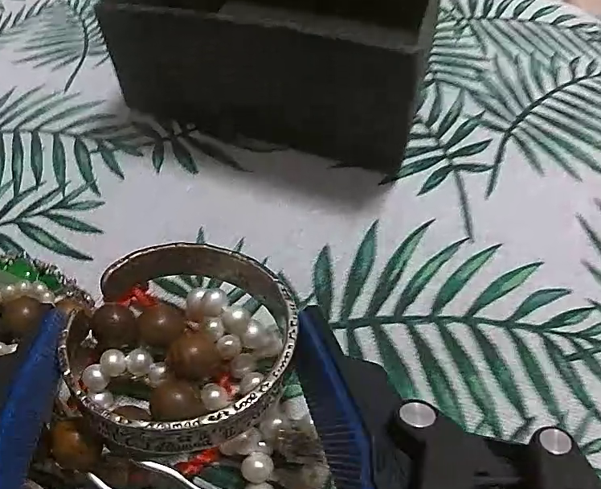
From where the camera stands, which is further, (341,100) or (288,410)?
(341,100)

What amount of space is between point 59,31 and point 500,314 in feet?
0.951

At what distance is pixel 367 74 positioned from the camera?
0.154 metres

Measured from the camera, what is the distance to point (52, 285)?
6.04 inches

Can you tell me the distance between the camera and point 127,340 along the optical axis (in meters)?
0.129

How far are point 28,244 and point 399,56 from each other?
150 millimetres

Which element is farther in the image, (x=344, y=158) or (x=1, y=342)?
(x=344, y=158)

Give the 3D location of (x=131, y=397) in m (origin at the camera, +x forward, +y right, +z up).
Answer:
(0.123, -0.043, -0.042)

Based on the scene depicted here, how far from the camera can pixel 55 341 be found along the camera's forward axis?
0.102 meters

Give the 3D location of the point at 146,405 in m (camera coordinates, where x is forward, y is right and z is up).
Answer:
(0.120, -0.038, -0.043)

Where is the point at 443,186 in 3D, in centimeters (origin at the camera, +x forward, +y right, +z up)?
(18.6, 5.6, 2.1)

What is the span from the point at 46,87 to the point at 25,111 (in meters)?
0.021

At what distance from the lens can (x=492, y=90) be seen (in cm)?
22.2

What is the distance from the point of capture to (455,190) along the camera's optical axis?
18.5 cm

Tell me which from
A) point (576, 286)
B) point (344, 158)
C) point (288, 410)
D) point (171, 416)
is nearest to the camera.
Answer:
point (171, 416)

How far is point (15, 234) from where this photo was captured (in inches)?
6.75

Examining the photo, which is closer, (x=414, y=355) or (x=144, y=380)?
(x=144, y=380)

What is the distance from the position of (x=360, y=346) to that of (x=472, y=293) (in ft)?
0.140

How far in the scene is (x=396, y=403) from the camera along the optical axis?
0.090m

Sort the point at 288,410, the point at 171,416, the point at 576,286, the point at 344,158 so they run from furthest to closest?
the point at 344,158, the point at 576,286, the point at 288,410, the point at 171,416

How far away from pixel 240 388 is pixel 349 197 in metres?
0.085

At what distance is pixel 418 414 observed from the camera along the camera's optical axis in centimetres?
8.4

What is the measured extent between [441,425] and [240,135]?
149mm
